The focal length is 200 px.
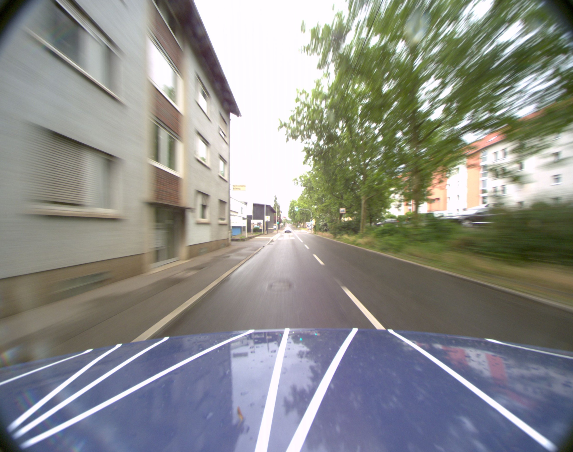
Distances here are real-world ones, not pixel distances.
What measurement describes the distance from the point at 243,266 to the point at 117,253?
4288 mm

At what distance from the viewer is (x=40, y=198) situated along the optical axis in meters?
3.74

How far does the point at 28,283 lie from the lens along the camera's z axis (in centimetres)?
350

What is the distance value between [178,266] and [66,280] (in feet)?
13.5

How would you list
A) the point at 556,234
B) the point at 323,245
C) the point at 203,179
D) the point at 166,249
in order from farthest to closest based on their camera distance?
the point at 323,245
the point at 203,179
the point at 166,249
the point at 556,234

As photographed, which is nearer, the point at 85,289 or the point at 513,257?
the point at 85,289

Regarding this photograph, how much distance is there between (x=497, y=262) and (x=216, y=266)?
29.9ft

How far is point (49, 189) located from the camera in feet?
12.6

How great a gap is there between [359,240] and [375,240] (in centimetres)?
240

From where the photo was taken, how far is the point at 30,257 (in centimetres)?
350

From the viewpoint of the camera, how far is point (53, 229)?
3830mm

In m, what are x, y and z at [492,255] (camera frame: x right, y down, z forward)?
(5.91, 0.80, 5.81)

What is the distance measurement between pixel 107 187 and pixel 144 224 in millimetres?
1435

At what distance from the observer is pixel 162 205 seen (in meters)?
7.35

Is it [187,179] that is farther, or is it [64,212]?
[187,179]

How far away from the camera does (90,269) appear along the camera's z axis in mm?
4565

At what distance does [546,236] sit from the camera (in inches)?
173

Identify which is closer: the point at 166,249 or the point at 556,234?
the point at 556,234

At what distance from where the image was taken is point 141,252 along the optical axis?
6108 millimetres

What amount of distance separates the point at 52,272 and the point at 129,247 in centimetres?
187

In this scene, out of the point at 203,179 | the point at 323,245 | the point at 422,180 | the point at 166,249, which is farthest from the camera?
the point at 323,245

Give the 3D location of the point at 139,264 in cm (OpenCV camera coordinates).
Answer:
(-445, 110, 604)

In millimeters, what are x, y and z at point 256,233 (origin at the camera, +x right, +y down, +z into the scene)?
(-5032, 807, 32891)
